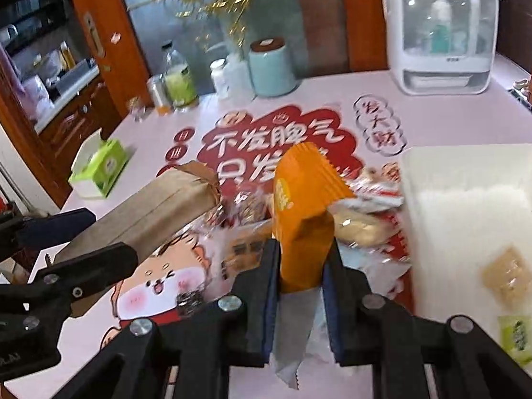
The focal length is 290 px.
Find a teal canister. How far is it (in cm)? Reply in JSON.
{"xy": [273, 77], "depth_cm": 67.7}
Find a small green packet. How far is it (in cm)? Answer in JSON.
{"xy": [517, 331], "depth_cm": 22.8}
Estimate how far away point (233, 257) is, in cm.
34.3
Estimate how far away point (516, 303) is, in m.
0.26
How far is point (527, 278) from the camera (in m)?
0.26
